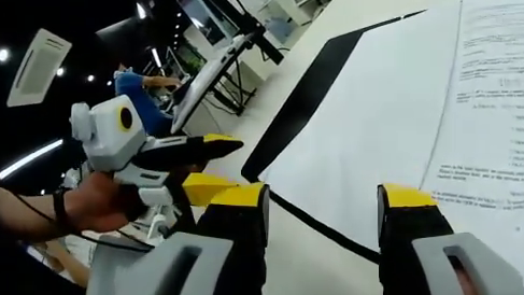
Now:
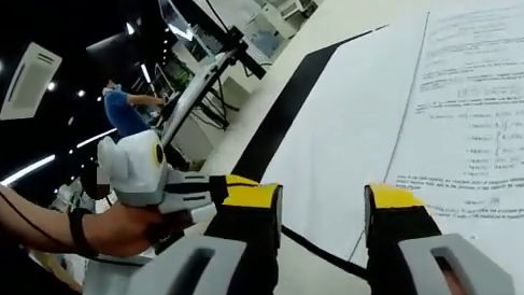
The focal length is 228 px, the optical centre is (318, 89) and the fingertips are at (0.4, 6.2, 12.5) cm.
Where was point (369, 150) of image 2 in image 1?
[407, 138]
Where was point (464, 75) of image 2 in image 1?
[504, 66]
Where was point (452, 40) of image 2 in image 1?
[489, 30]
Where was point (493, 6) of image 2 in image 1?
out of view
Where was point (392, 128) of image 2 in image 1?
[432, 117]
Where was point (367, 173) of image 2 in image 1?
[405, 162]
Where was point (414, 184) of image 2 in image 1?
[460, 175]
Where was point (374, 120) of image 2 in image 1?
[411, 107]
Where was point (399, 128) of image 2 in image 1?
[440, 117]
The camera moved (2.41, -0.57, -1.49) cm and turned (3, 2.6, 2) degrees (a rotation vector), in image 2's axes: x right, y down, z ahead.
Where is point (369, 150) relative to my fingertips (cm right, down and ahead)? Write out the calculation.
Match in image 1: (407, 138)
Lens distortion: too large to triangulate
Depth by eye ≈ 19.4 cm
Right of the camera ≈ 4.6 cm
Down from the camera ≈ 5.4 cm
Offset = (right, down, depth) − fingertips = (4.6, 5.4, 19.4) − (0.4, 6.2, 12.5) = (4.2, -0.8, 6.9) cm
Between the fingers? no
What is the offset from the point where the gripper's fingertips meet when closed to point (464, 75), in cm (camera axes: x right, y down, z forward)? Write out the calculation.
Match in image 1: (504, 66)
Lens distortion: too large to triangulate
Depth by eye ≈ 17.0 cm
Right of the camera ≈ 12.8 cm
Down from the camera ≈ -1.2 cm
Offset = (right, down, depth) − fingertips = (12.8, -1.2, 17.0) − (0.4, 6.2, 12.5) = (12.4, -7.4, 4.5) cm
Between the fingers? no
